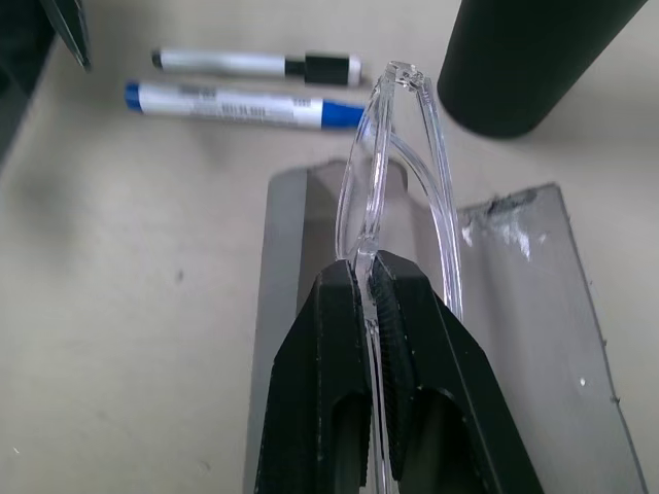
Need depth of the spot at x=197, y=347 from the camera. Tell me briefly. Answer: The spot at x=197, y=347 sits about 15.8 cm away.
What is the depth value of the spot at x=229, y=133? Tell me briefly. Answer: It's about 20.3 cm away.
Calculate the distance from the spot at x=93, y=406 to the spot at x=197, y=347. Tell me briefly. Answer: The distance is about 4.2 cm.
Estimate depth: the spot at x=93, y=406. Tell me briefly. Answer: I'd say 14.8 cm.
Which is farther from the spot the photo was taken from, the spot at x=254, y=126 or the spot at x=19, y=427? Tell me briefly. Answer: The spot at x=254, y=126 is the farther one.
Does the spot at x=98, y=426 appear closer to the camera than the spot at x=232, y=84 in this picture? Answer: Yes
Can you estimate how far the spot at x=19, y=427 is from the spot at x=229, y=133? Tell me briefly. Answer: Roughly 14.9 cm.
